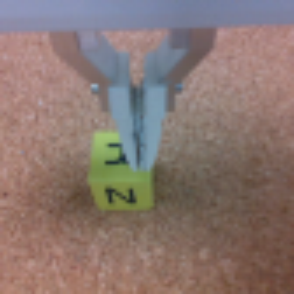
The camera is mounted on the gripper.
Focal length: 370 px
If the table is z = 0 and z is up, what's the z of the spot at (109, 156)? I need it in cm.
Its height is 3.6 cm.
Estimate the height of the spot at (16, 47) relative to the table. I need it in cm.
It's 0.0 cm up.
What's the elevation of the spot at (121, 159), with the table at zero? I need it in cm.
It's 3.6 cm up.
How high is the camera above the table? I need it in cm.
It's 20.8 cm up.
